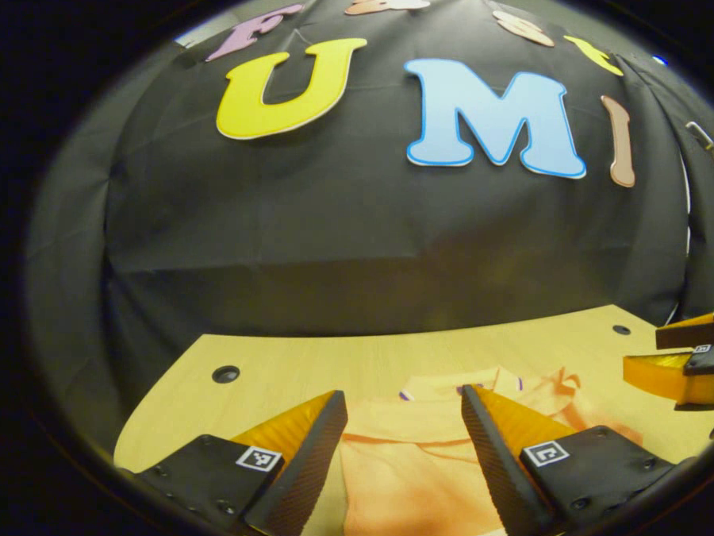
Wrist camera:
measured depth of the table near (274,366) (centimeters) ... 41
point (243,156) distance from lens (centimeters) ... 44
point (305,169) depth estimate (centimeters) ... 44
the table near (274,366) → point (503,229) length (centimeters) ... 52
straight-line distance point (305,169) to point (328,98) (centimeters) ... 19
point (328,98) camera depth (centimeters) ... 41
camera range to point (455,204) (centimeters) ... 43
